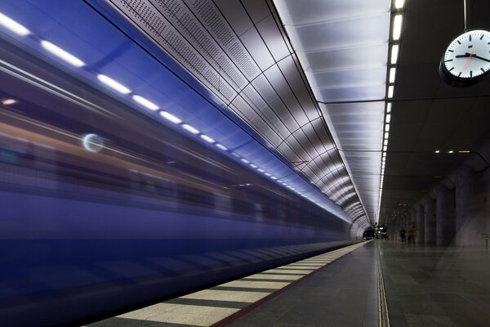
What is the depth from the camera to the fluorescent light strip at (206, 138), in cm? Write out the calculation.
Edges: (200, 135), (214, 142)
Physical size across the view ≈ 27.7 cm
Apparent size = sqrt((214 - 200)^2 + (142 - 135)^2) = 16 px
Focal length ≈ 370 px
Depth = focal length * physical size / apparent size = 370 * 27.7 / 16 = 640.6 cm
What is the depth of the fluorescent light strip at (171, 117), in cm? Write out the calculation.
Edges: (160, 111), (180, 123)
Physical size across the view ≈ 34.4 cm
Apparent size = sqrt((180 - 160)^2 + (123 - 111)^2) = 23 px
Depth = focal length * physical size / apparent size = 370 * 34.4 / 23 = 553.4 cm
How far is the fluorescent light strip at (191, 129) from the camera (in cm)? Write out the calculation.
Edges: (182, 124), (198, 133)
Physical size across the view ≈ 30.6 cm
Apparent size = sqrt((198 - 182)^2 + (133 - 124)^2) = 18 px
Depth = focal length * physical size / apparent size = 370 * 30.6 / 18 = 629.0 cm
